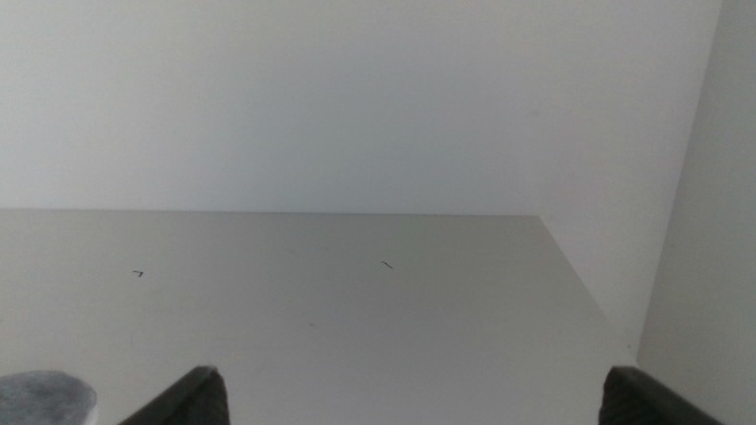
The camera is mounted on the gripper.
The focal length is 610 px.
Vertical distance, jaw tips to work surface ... 173 millimeters
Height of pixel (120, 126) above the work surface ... 94 millimeters
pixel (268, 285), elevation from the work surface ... 0 millimeters
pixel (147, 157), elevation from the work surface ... 63 millimeters
